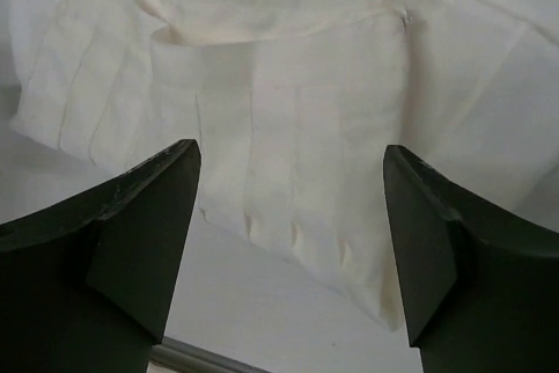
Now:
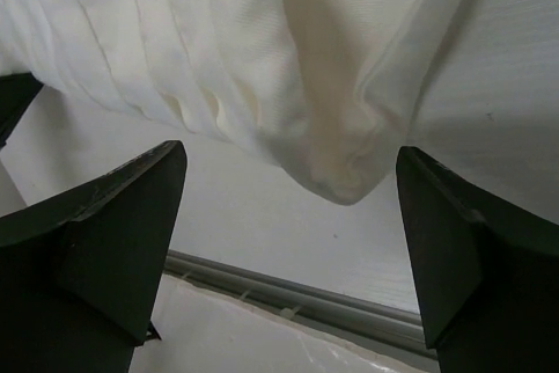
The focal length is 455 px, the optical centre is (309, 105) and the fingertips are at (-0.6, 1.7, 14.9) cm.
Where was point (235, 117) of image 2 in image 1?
[315, 250]
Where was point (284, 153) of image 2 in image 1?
[358, 293]
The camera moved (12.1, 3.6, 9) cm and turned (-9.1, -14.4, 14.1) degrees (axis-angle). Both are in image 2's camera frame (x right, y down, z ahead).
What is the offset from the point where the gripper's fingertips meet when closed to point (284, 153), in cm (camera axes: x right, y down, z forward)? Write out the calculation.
Match in image 1: (358, 293)
Lens distortion: small
Without the rotation = (358, 293) rotated by (9.1, 14.4, -14.1) degrees = (511, 192)
Disparity in x = 511 − 284 = 227 px
Pixels from centre = 511 − 309 = 202 px
Depth = (focal length × move right − pixels from centre × move ahead) ÷ disparity = (455 × 12.1 − 202 × 9) ÷ 227 = (5505.5 − 1818) ÷ 227 = 3687.5 ÷ 227 = 16.2 cm
Right of the camera = (x − centre x) × depth ÷ focal length = (284 − 309) × 16.2 ÷ 455 = -0.9 cm
Down from the camera = (y − centre y) × depth ÷ focal length = (153 − 105) × 16.2 ÷ 455 = 1.7 cm
From the fingertips = (right, down, depth) − fingertips = (-0.9, 1.7, 16.2) − (-0.6, 1.7, 14.9) = (-0.3, 0.0, 1.3) cm
If I closed now, would that point be between the fingertips? maybe
